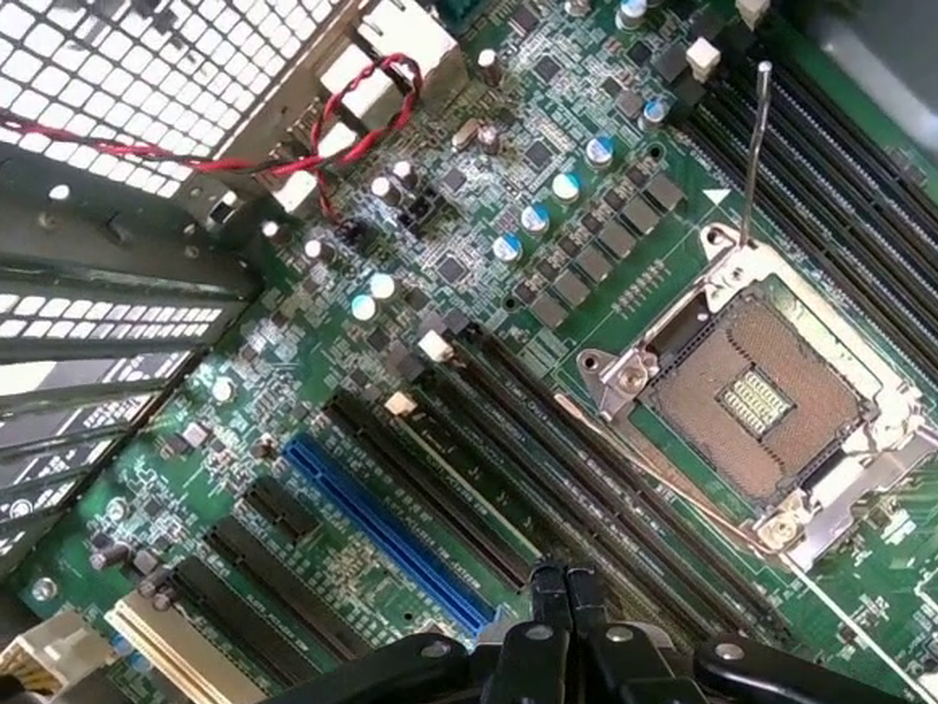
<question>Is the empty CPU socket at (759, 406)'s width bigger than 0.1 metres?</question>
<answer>no</answer>
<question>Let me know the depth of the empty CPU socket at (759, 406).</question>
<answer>The estimated depth of the empty CPU socket at (759, 406) from the camera is 0.207 metres.</answer>
